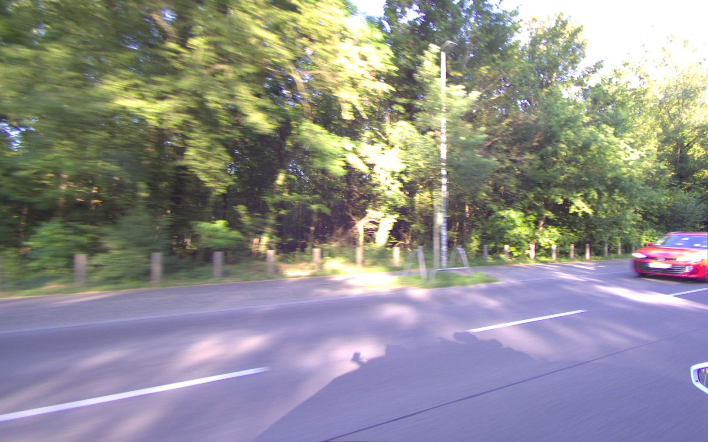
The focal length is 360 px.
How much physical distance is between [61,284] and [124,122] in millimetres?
5470

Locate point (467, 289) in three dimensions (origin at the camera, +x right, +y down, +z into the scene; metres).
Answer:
(2.65, 1.50, 8.65)

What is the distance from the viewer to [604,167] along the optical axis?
18.4 meters

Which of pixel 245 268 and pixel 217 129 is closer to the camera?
pixel 217 129

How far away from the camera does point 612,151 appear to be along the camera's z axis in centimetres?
1869

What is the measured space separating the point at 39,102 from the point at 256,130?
4073 mm

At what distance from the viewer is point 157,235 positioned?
10.9m

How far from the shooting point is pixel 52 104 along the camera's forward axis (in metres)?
7.32

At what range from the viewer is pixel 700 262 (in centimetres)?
1105

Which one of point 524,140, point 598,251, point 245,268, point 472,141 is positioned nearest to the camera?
point 472,141

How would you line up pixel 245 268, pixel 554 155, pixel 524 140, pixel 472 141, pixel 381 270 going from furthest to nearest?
pixel 554 155
pixel 524 140
pixel 381 270
pixel 245 268
pixel 472 141

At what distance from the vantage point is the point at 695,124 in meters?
27.1

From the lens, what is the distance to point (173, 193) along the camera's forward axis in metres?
14.9

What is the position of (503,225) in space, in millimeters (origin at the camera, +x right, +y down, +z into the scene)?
(7438, 80, 18380)

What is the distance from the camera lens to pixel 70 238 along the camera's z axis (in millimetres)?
10707

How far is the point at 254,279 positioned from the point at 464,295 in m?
5.87

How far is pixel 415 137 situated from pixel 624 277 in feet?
25.3

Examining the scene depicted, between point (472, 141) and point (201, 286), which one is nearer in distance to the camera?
point (201, 286)

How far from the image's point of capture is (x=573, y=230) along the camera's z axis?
822 inches

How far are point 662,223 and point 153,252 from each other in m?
30.7

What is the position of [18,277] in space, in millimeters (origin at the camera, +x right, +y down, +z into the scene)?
(-9220, 1409, 9902)

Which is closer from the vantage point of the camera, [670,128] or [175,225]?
[175,225]

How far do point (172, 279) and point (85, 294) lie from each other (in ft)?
8.29
